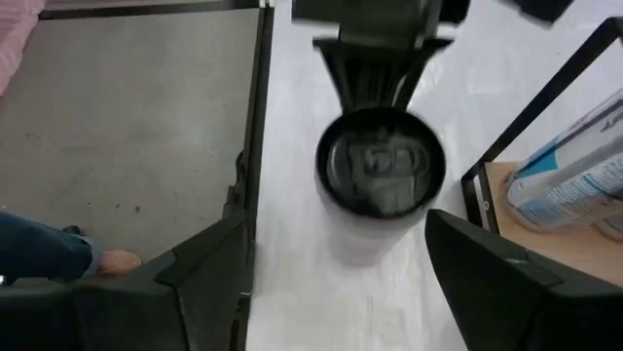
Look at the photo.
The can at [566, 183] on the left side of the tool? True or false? False
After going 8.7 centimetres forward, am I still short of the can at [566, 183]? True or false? False
